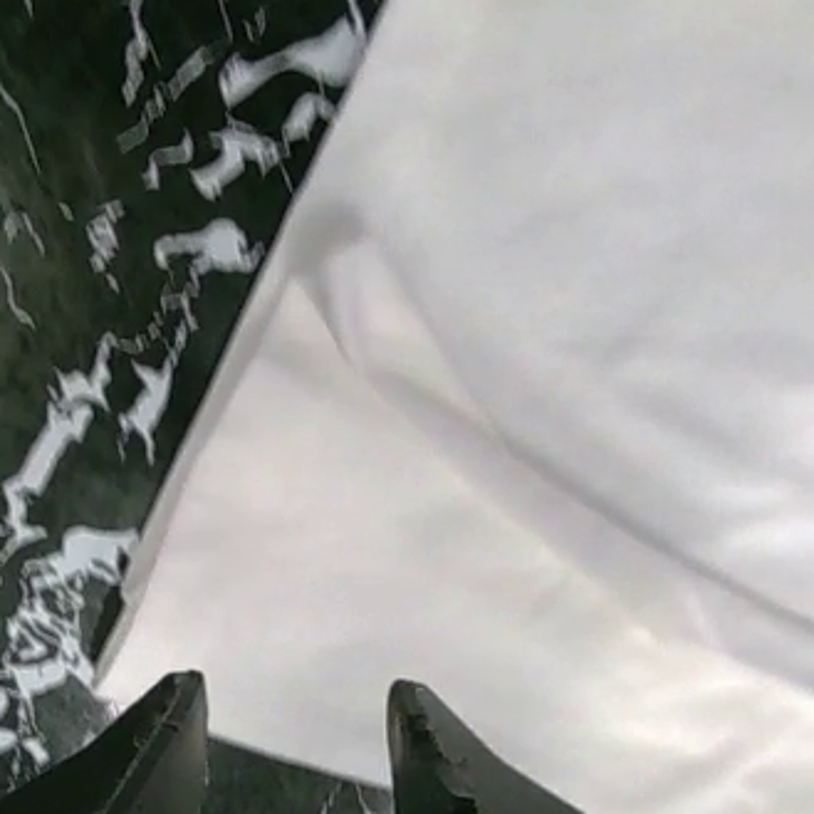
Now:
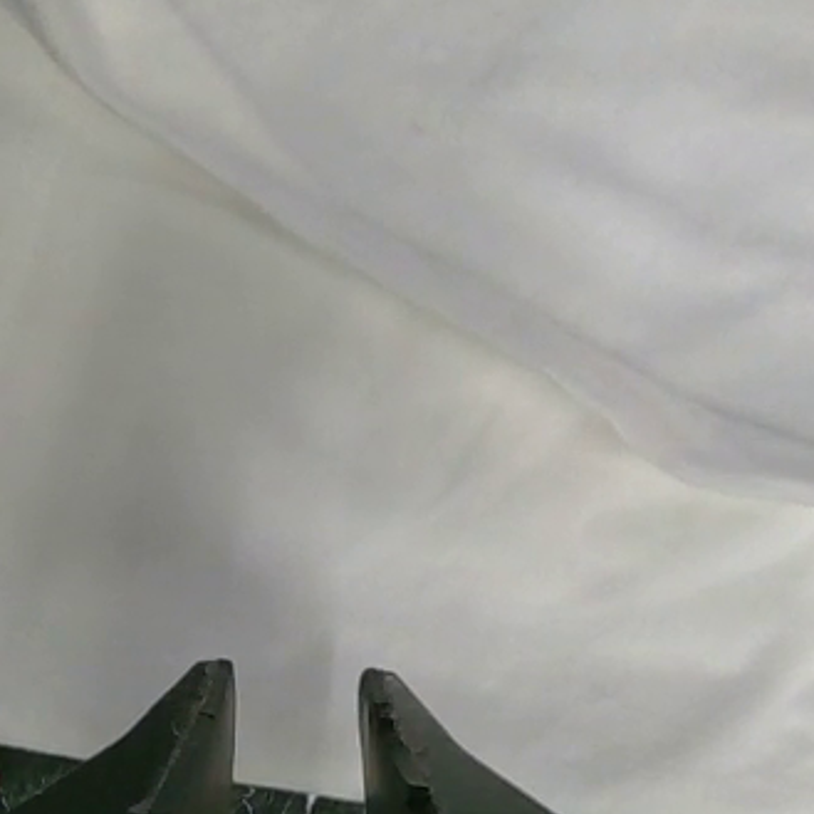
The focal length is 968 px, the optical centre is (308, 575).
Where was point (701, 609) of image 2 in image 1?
[686, 710]
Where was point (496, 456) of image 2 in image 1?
[565, 595]
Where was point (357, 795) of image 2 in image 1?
hidden
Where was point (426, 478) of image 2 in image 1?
[515, 603]
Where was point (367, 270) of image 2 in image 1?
[503, 467]
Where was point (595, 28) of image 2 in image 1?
[692, 321]
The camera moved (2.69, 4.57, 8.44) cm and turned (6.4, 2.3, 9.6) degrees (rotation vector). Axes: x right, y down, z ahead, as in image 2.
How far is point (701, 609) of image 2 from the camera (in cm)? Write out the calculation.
Same point in image 1: (686, 710)
Lens distortion: small
Without the rotation = (686, 710) rotated by (-6.4, -2.3, -9.6) degrees = (675, 756)
Parallax in y = 756 − 609 = 147 px
Pixels from centre = 756 − 575 = 181 px
Depth = (focal length × move down − pixels from centre × move ahead) / parallax = (968 × 4.57 − 181 × 8.44) / 147 = (4423.76 − 1527.64) / 147 = 2896.12 / 147 = 19.7 cm
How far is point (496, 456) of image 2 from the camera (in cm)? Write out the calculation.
Same point in image 1: (565, 595)
Lens distortion: small
Without the rotation = (565, 595) rotated by (-6.4, -2.3, -9.6) degrees = (534, 663)
Parallax in y = 663 − 456 = 207 px
Pixels from centre = 663 − 575 = 88 px
Depth = (focal length × move down − pixels from centre × move ahead) / parallax = (968 × 4.57 − 88 × 8.44) / 207 = (4423.76 − 742.72) / 207 = 3681.04 / 207 = 17.8 cm
